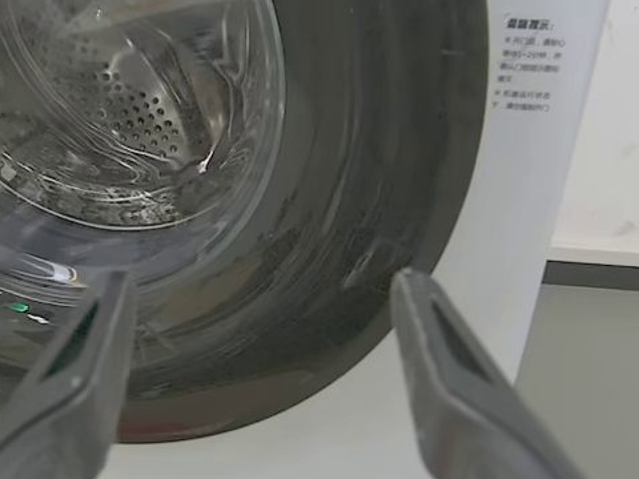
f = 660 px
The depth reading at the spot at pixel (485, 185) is 39 centimeters.
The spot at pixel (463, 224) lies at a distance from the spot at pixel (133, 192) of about 22 centimeters.
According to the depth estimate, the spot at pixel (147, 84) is 42 centimeters from the camera.
